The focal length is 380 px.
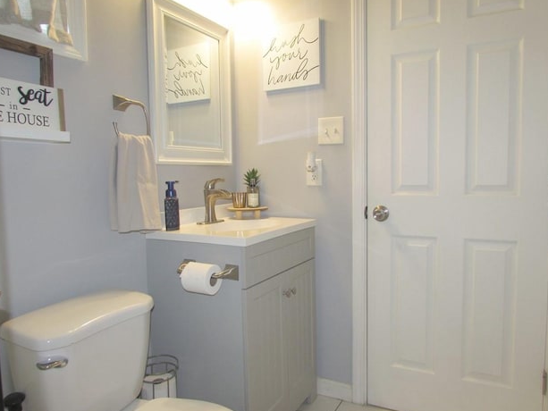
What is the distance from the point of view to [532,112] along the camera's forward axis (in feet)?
4.95

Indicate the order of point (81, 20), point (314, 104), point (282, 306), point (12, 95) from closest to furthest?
1. point (12, 95)
2. point (81, 20)
3. point (282, 306)
4. point (314, 104)

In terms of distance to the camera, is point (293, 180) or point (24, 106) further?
point (293, 180)

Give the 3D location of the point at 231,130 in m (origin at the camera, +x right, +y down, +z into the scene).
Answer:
(-0.23, -0.40, 2.07)

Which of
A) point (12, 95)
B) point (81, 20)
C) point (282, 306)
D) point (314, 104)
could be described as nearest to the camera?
point (12, 95)

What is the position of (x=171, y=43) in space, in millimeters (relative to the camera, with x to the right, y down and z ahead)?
(-454, -717, 1690)

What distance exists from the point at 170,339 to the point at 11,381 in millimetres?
541

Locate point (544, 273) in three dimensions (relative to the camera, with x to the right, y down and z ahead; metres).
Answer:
(1.08, 0.27, 1.53)

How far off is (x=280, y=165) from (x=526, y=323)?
129cm

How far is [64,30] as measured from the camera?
1.26m

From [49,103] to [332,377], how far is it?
1.73 meters

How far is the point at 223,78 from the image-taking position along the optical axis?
200cm

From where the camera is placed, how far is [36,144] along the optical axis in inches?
47.1

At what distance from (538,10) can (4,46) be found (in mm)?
1858

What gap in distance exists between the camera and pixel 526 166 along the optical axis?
1.53 metres

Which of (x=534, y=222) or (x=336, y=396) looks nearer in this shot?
(x=534, y=222)

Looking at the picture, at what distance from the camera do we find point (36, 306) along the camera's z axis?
1206 mm

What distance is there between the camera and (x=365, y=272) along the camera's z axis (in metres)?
1.85

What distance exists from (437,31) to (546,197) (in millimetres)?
816

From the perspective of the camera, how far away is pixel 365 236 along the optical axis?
183 cm

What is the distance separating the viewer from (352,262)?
1860mm

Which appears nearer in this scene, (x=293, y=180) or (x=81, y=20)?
(x=81, y=20)

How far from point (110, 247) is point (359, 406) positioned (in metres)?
1.39
